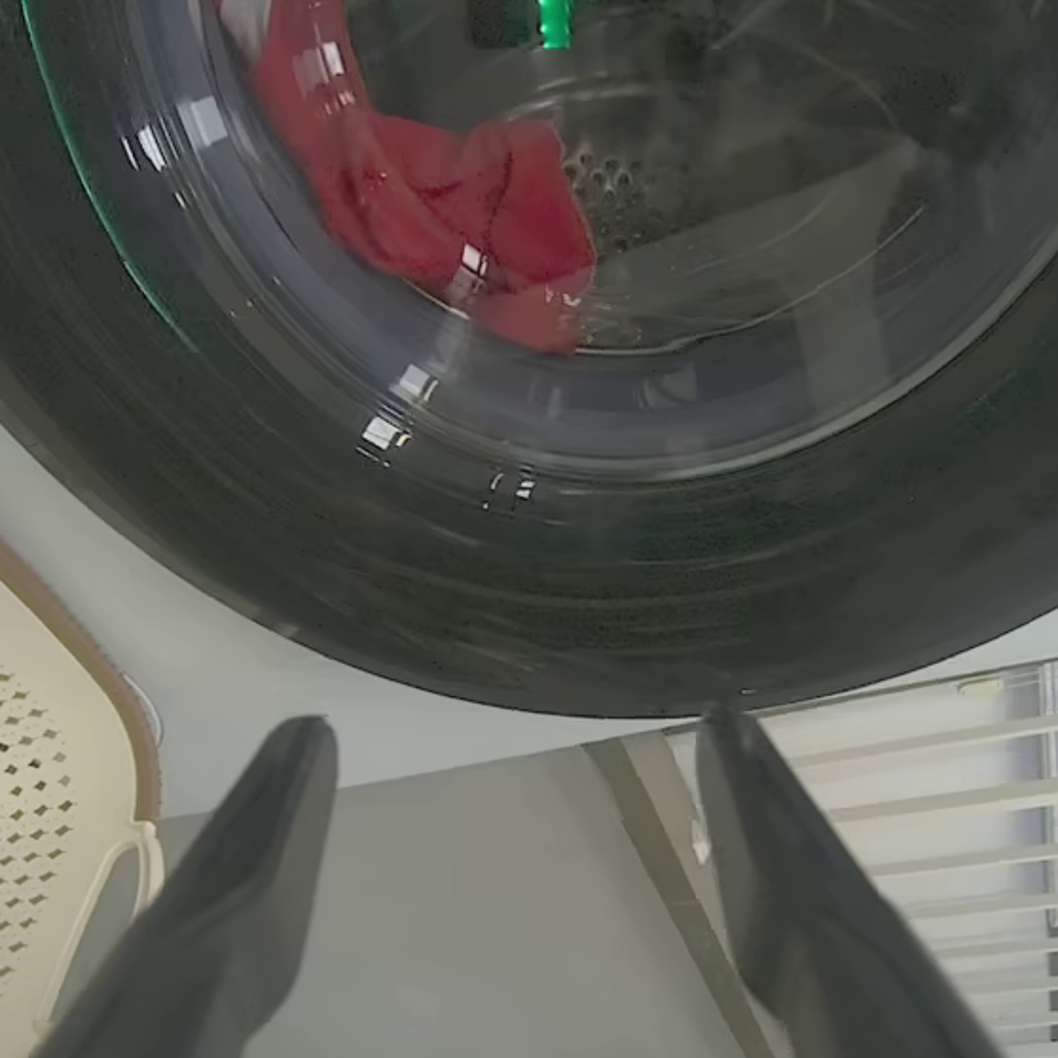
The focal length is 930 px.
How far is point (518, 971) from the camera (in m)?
1.09
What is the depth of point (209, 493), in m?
0.33
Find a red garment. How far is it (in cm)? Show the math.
Position in the image: (450, 209)
Endpoints: (267, 25), (576, 302)
Span in pixels = sqrt((576 - 267)**2 + (302 - 25)**2) = 415 px
True span ~ 15.7 cm
Depth = focal length * true span / span in pixels = 930 * 15.7 / 415 = 35.2 cm
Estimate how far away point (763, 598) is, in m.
0.34
